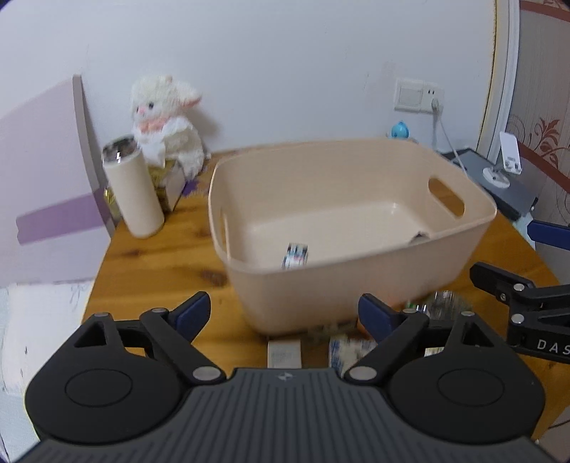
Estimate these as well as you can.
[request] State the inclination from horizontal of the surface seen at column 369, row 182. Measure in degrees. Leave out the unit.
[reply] 84
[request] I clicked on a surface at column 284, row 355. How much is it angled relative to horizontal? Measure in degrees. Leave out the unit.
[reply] 1
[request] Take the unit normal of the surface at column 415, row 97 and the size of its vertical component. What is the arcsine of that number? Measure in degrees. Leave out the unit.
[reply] 1
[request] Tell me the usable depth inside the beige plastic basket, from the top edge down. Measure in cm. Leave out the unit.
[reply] 11.4
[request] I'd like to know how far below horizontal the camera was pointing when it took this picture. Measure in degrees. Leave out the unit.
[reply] 41
